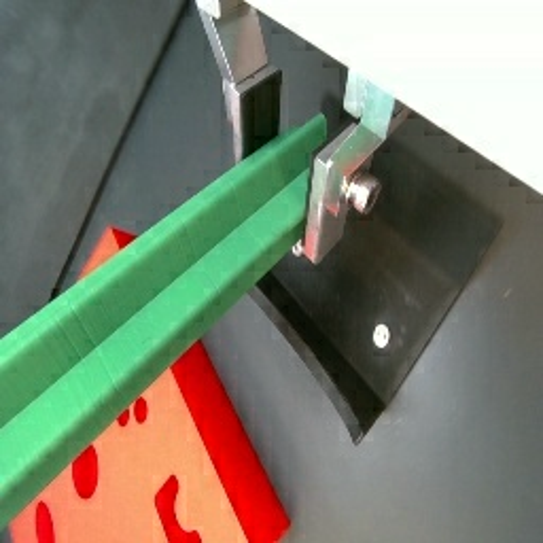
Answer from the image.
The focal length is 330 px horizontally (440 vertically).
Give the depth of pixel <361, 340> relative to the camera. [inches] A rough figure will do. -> 9 in.
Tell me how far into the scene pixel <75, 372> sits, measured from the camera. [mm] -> 103 mm.
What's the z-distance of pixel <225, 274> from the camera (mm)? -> 120 mm.
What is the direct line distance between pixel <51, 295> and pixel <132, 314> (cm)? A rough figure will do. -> 36 cm.
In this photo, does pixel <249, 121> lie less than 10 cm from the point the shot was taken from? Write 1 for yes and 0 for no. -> 0
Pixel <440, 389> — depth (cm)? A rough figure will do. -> 20 cm.
